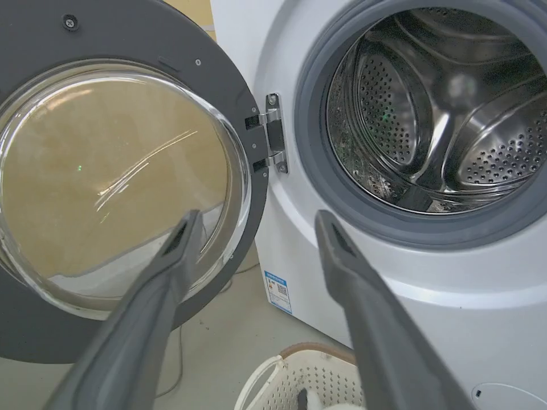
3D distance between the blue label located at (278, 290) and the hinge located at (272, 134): 39.2 cm
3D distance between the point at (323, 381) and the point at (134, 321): 54.0 cm
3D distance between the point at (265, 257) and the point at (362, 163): 35.9 cm
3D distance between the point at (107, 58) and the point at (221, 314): 67.3 cm
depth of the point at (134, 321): 6.3 cm
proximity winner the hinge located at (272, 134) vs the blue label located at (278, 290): the hinge
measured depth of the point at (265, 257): 66.1 cm
